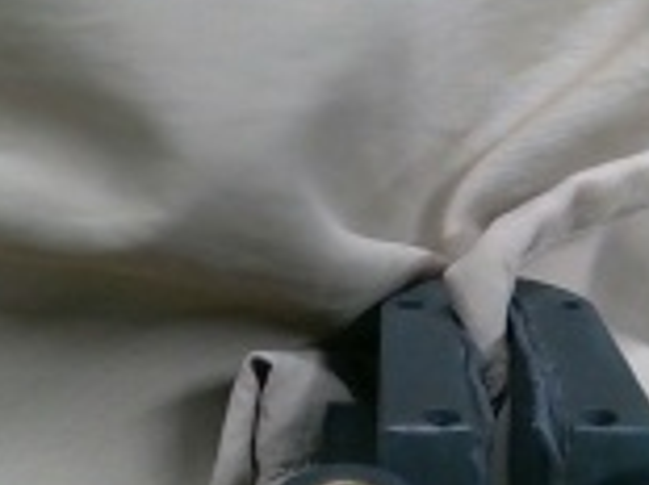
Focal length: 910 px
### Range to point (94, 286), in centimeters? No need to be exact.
The depth is 11 cm.

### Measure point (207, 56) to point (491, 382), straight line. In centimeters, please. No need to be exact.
6 cm

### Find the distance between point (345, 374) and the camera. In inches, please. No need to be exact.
It's about 4 in away.

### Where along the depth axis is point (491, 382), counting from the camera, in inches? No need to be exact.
The depth is 4 in.

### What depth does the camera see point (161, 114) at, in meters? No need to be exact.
Roughly 0.12 m.

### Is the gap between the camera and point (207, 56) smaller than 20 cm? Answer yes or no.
yes

